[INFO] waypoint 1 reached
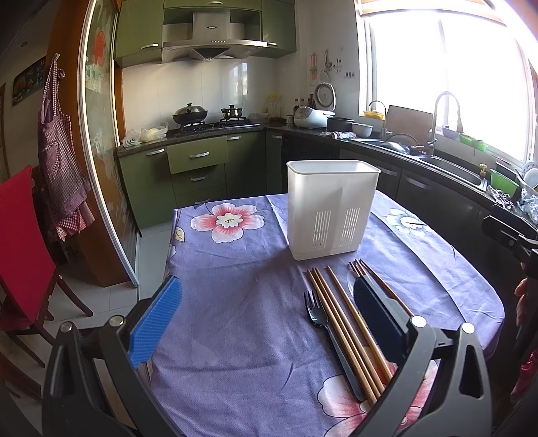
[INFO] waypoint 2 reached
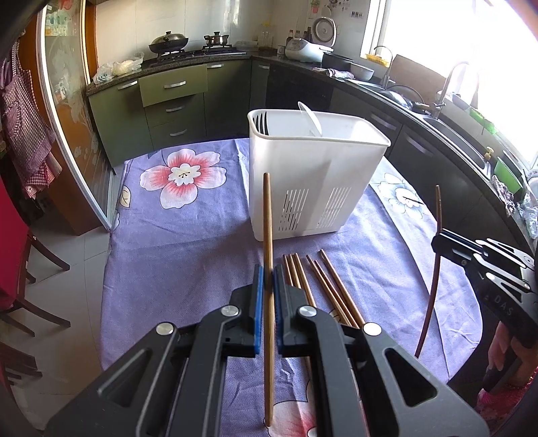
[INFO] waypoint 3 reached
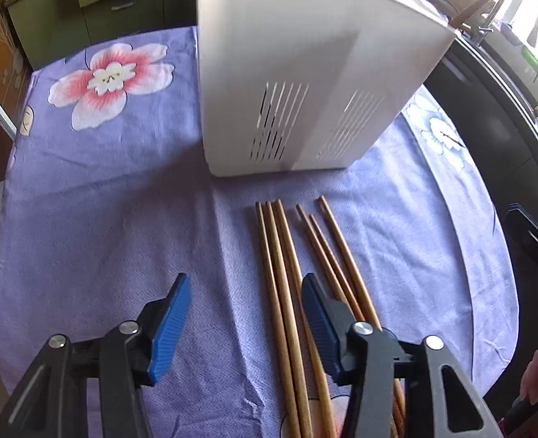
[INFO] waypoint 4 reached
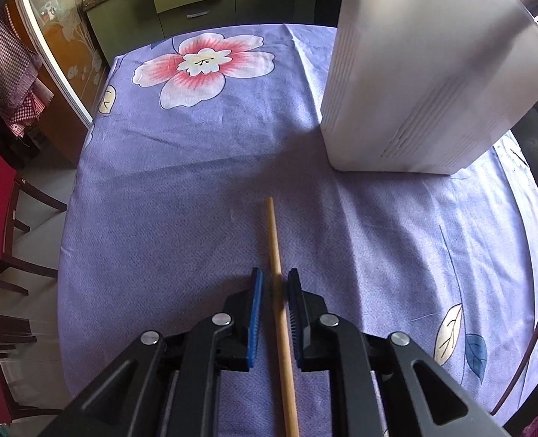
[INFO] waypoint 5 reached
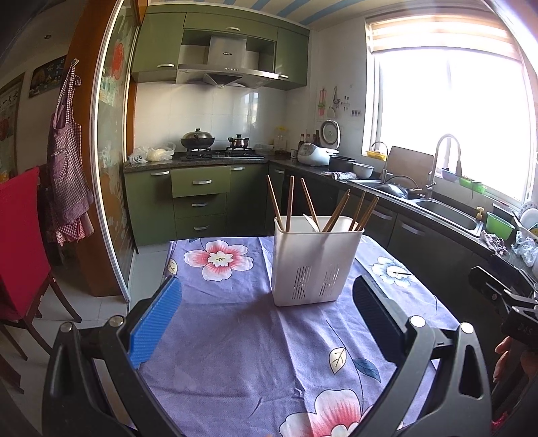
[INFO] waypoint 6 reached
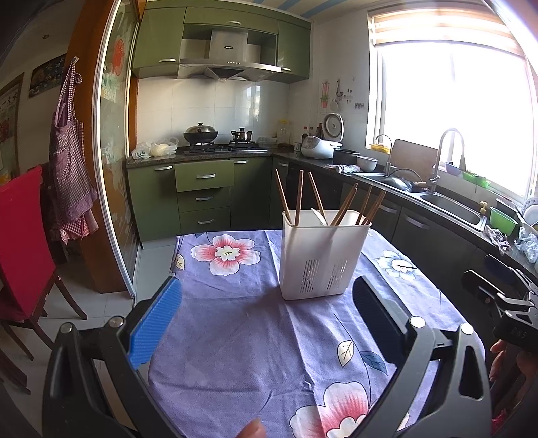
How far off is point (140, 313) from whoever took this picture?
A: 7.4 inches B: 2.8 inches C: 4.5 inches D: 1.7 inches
B
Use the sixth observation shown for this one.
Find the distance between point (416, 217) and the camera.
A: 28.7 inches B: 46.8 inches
A
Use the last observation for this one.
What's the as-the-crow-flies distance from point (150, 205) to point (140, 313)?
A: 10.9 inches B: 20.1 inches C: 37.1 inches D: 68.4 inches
D
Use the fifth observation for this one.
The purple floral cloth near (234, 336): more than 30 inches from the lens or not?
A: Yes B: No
B
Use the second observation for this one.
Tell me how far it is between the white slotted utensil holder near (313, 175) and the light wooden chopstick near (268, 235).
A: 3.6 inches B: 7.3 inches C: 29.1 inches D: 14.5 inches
A
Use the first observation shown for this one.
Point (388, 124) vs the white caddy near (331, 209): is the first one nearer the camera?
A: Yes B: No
B
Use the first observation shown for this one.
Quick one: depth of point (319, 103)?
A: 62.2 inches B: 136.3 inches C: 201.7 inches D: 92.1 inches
A
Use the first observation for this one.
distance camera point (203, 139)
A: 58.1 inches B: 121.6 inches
A
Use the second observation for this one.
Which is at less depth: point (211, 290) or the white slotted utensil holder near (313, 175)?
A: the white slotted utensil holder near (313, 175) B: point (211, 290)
A
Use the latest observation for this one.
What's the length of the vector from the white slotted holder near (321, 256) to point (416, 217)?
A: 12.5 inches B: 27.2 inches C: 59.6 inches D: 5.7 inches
B
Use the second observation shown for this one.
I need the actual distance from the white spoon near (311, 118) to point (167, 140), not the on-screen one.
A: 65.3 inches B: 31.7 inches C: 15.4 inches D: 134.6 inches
A
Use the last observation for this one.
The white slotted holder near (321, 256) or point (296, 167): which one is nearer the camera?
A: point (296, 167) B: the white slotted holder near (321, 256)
B
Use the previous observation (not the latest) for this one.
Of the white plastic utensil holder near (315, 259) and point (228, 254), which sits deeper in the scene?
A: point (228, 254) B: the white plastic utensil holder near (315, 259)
A
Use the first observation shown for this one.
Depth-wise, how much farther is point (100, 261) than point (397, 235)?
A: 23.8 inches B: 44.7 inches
A
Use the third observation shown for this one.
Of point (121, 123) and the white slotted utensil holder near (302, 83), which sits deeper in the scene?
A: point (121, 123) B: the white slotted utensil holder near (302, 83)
A
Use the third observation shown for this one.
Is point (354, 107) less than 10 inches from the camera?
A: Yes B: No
A
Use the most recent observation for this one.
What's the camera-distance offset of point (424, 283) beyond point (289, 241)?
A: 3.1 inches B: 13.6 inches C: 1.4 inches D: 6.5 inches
A
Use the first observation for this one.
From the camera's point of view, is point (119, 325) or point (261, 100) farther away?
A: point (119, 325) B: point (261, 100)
B
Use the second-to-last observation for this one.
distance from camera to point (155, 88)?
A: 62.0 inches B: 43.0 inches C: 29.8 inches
A
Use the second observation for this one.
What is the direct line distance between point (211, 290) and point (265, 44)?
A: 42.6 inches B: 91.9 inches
B
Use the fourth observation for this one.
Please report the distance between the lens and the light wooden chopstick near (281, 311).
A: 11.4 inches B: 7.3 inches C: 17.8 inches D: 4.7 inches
D
